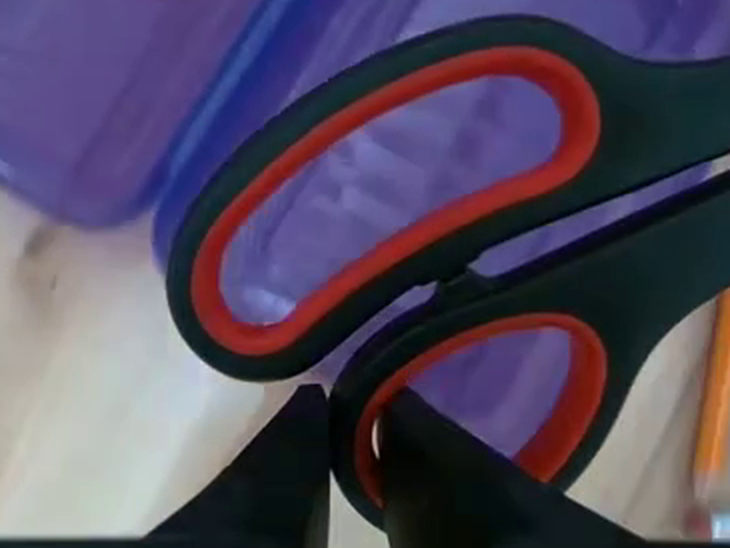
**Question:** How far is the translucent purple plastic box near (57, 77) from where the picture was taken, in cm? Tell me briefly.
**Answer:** About 23.1 centimetres from the camera.

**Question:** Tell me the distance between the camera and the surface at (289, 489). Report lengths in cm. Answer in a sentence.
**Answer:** It's roughly 6.8 centimetres from the lens.

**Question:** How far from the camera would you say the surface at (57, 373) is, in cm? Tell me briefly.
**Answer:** About 21.2 centimetres.

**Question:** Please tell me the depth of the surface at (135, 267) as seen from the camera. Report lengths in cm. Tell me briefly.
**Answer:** About 21.9 centimetres.

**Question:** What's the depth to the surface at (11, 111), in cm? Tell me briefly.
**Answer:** Maybe 22.7 centimetres.

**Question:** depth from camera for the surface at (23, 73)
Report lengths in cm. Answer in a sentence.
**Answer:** The camera is 23.1 centimetres from the surface at (23, 73).

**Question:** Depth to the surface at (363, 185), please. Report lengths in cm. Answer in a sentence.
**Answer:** The camera is 22.7 centimetres from the surface at (363, 185).

